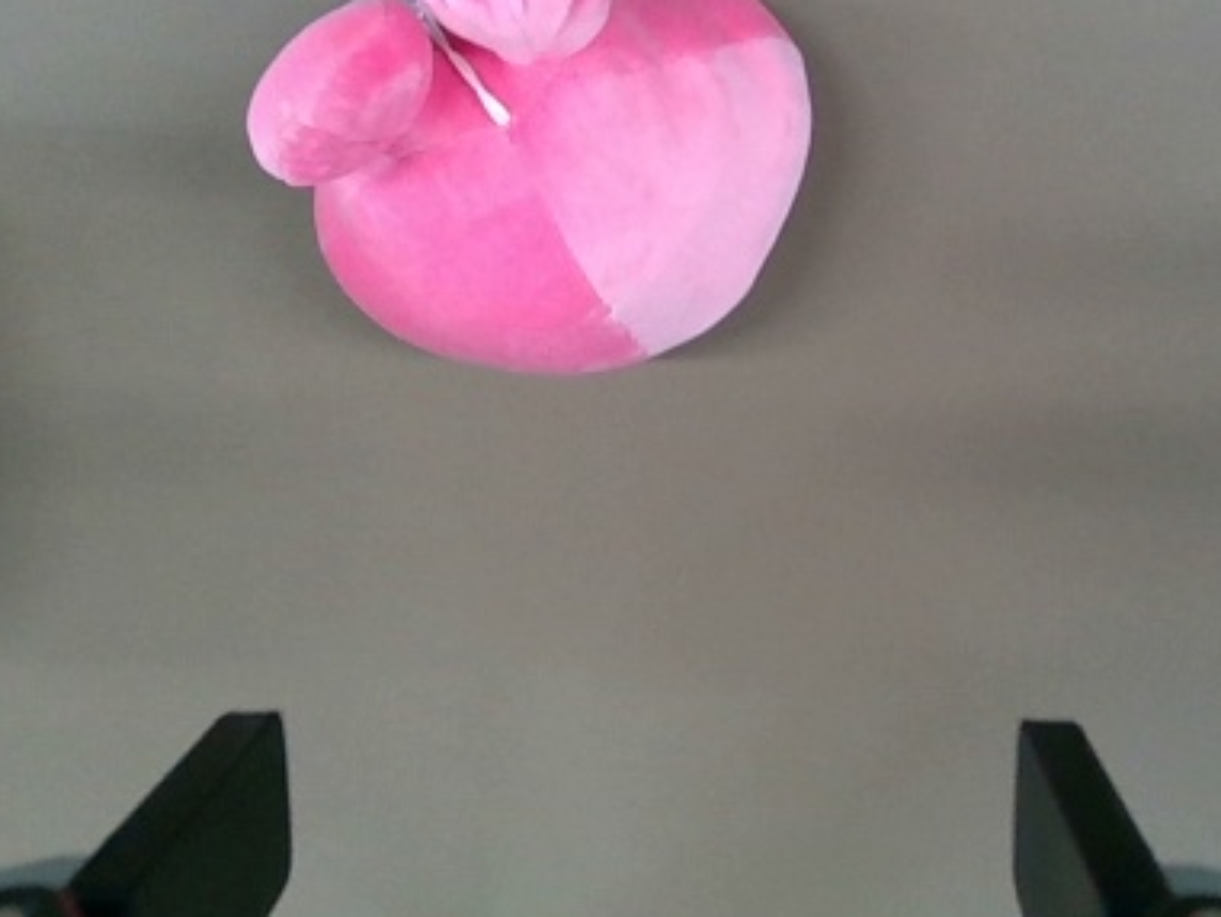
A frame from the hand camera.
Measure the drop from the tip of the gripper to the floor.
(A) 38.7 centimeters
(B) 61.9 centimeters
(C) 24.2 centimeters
(A) 38.7 centimeters
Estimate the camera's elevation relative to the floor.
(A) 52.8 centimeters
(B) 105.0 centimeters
(A) 52.8 centimeters
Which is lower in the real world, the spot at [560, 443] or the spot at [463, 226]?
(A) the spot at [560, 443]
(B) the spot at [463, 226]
(A) the spot at [560, 443]
